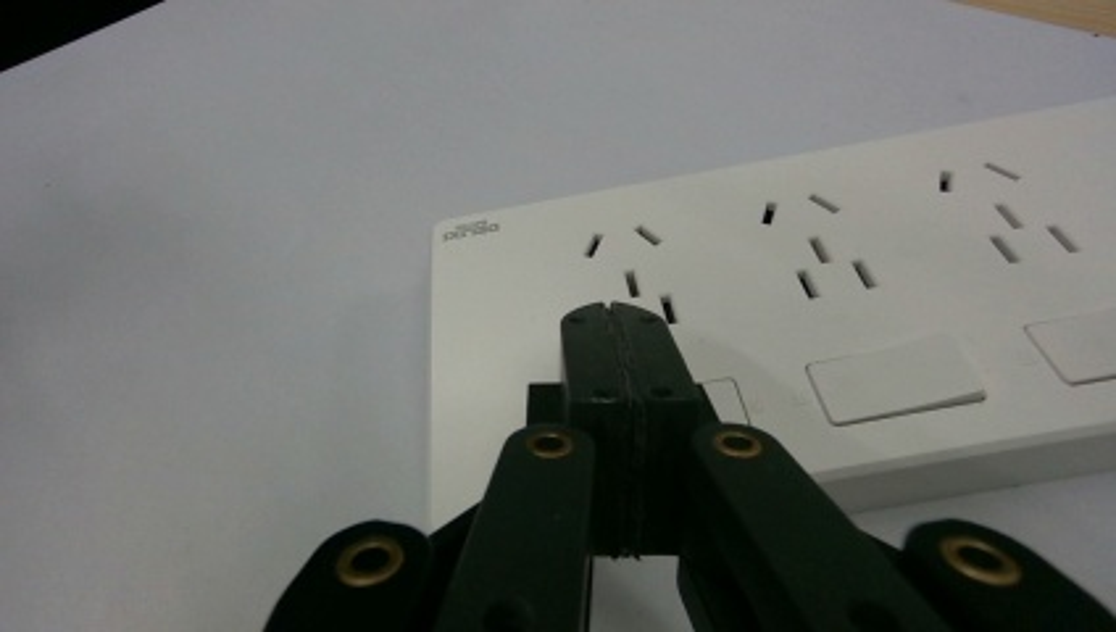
the switch at (909,377) distance from the white power strip at (877,277):
1.0 inches.
the switch at (909,377) size along longest axis:
1.2 inches.
